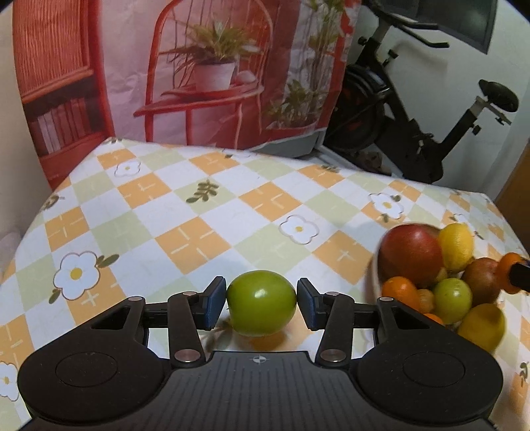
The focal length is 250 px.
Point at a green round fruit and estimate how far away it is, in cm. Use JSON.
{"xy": [261, 306], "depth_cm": 14.1}
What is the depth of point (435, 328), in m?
0.062
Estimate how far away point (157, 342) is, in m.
0.161
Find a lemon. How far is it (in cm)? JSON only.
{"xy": [455, 245], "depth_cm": 21.1}
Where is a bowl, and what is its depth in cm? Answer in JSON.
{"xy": [376, 269], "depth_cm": 20.7}
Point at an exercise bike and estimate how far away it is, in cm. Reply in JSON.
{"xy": [413, 132], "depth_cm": 88.5}
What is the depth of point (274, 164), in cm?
35.5
